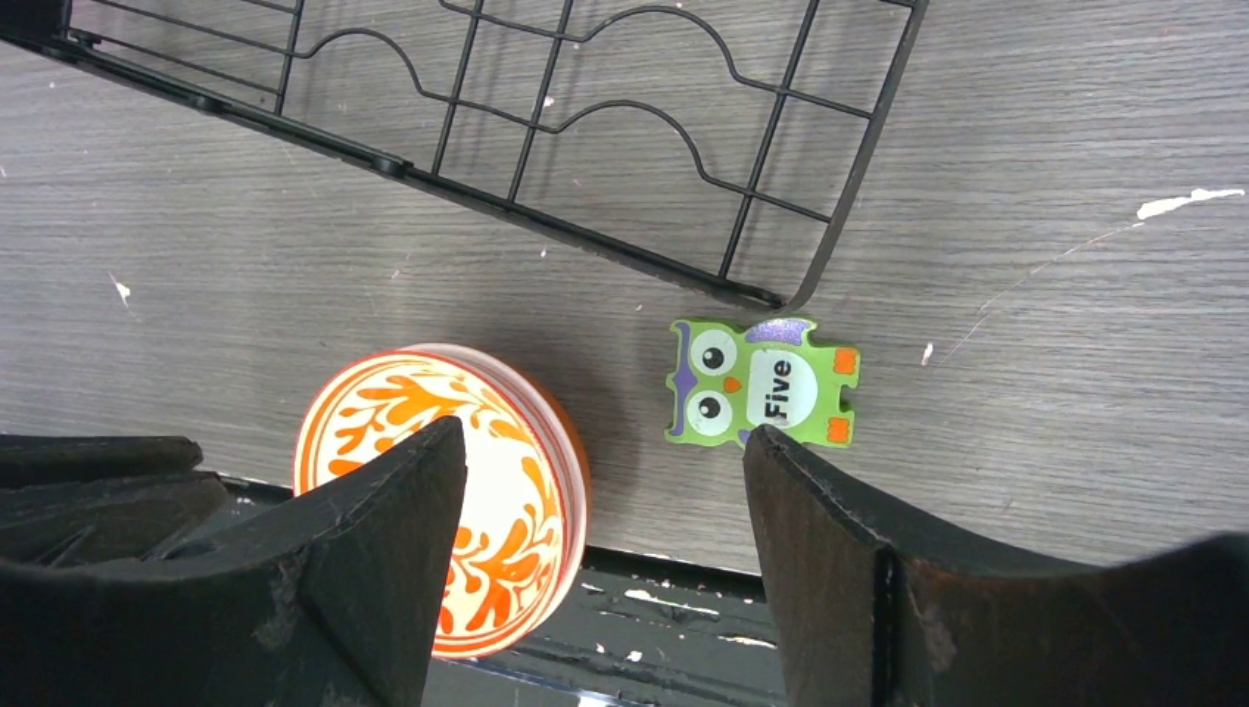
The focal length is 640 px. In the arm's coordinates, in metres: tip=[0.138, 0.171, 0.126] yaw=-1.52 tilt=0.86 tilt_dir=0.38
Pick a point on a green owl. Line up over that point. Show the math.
Green owl: pixel (756, 376)
Where the gripper would land: (700, 391)
Error right in the image ≈ 0.020 m
Error up in the image ≈ 0.006 m
Image right, in the arm's axes = (cos(yaw), sin(yaw)) = (cos(-1.52), sin(-1.52)) = (0.051, -0.999)
Image up, in the arm's axes = (-sin(yaw), cos(yaw)) = (0.999, 0.051)
Move = error right * image right + error up * image up = 0.020 * (0.051, -0.999) + 0.006 * (0.999, 0.051) = (0.007, -0.020) m
Goal = tip + move = (0.138, 0.171) + (0.007, -0.020) = (0.145, 0.151) m
Length of the move = sqrt(0.007^2 + (-0.020)^2) = 0.021 m
Already lined up (within 0.02 m)? 0.021 >= 0.02, so no
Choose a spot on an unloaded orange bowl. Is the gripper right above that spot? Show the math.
Unloaded orange bowl: pixel (419, 383)
Where the gripper would land: (700, 391)
Error right in the image ≈ -0.099 m
Error up in the image ≈ 0.003 m
Image right, in the arm's axes = (cos(yaw), sin(yaw)) = (cos(-1.52), sin(-1.52)) = (0.051, -0.999)
Image up, in the arm's axes = (-sin(yaw), cos(yaw)) = (0.999, 0.051)
Move = error right * image right + error up * image up = -0.099 * (0.051, -0.999) + 0.003 * (0.999, 0.051) = (-0.002, 0.099) m
Goal = tip + move = (0.138, 0.171) + (-0.002, 0.099) = (0.136, 0.270) m
Length of the move = sqrt((-0.002)^2 + 0.099^2) = 0.099 m
Lined up (within 0.02 m)? 0.099 >= 0.02, so no
